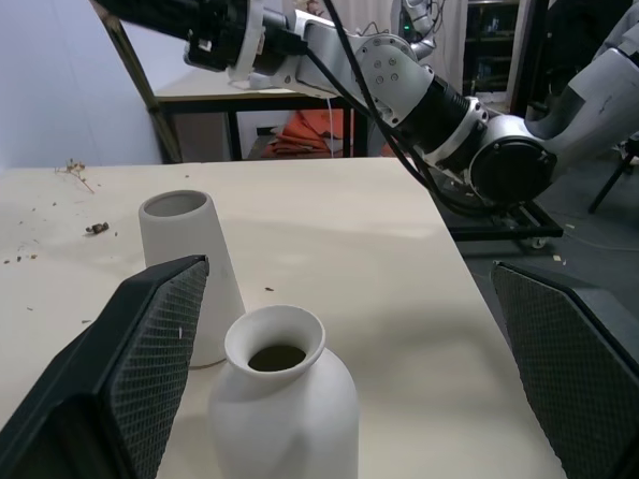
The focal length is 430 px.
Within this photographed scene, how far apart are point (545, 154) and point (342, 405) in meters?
0.27

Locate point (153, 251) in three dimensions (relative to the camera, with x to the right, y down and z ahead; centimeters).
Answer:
(-12.3, 0.9, 31.4)

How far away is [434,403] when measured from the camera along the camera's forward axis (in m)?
0.32

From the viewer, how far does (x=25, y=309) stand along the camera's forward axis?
0.45 m

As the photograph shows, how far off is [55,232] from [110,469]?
0.64 meters

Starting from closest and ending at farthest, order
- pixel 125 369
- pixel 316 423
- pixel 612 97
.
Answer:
1. pixel 125 369
2. pixel 316 423
3. pixel 612 97

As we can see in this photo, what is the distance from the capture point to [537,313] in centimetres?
8.4

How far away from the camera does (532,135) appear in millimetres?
341

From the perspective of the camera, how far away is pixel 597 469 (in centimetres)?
6.5

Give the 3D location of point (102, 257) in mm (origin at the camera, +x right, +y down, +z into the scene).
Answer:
(-275, 23, 534)

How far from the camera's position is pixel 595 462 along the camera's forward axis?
2.57 inches

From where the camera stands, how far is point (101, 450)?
60mm

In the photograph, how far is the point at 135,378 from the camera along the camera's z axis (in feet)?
0.21

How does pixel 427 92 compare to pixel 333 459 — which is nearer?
pixel 333 459

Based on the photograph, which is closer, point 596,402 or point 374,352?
point 596,402

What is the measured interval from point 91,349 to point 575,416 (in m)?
0.08

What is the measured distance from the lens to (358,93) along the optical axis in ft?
1.11

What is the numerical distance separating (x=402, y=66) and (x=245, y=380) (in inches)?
10.28

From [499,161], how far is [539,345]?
29.1 centimetres

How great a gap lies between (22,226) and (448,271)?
1.982 feet

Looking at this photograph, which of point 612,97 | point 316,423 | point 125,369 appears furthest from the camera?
point 612,97

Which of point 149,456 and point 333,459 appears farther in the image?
point 333,459

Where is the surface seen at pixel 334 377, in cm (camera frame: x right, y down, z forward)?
(0.7, 6.7, 20.3)
